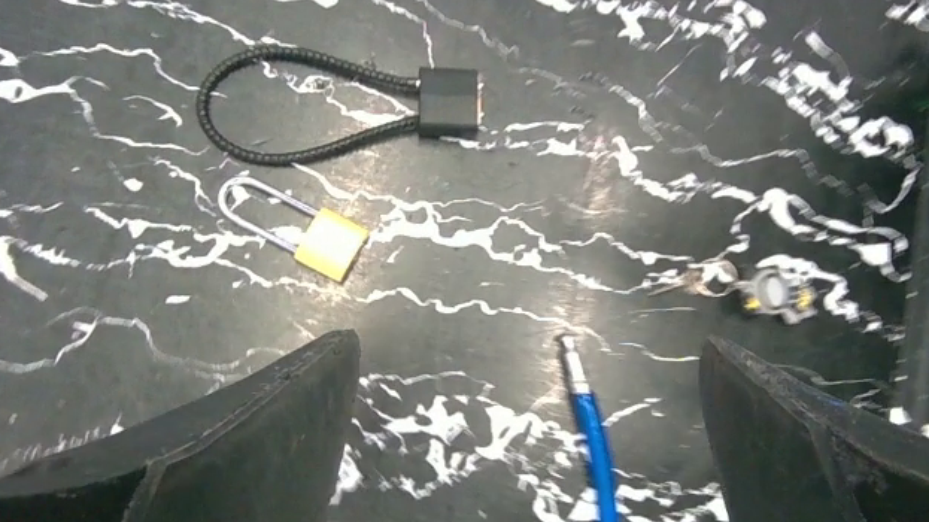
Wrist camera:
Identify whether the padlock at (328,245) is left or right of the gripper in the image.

left

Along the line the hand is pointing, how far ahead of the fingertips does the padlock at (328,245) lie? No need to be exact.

13 centimetres

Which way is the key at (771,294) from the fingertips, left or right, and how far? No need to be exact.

14 centimetres right

